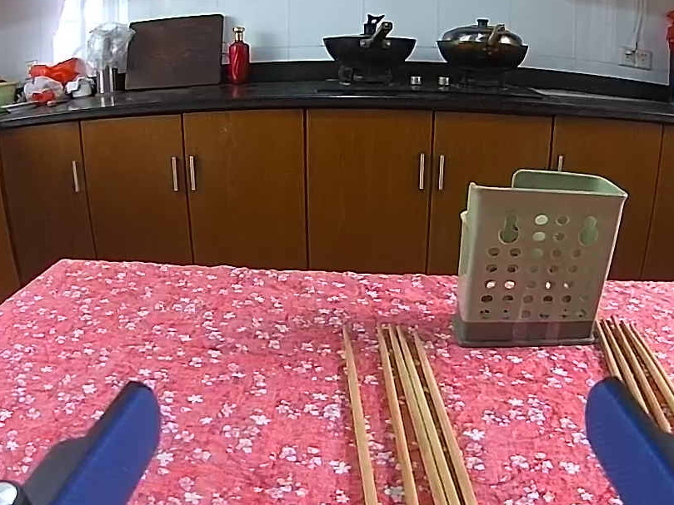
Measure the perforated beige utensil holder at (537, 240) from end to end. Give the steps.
Real size ≈ 15.3 cm
Endpoints: (533, 344), (547, 171)
Size in pixels = √((547 - 533)² + (344 - 171)²) = 174 px
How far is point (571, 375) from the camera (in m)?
0.39
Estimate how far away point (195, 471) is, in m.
0.28
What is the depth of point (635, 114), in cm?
146.0
